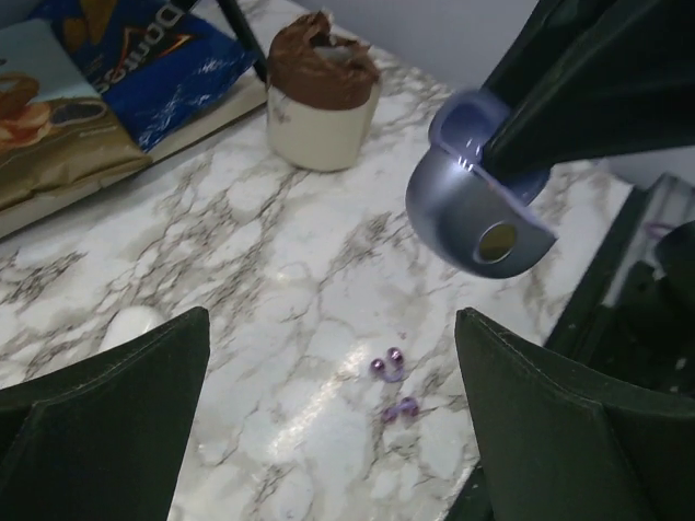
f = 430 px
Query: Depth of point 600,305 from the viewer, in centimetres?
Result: around 44.7 cm
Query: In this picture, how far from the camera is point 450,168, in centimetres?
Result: around 13.2 cm
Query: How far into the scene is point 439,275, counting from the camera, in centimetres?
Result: around 43.9 cm
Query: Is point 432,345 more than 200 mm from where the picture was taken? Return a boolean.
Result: true
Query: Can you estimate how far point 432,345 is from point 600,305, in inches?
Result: around 7.9 in
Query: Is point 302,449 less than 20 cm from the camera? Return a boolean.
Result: false
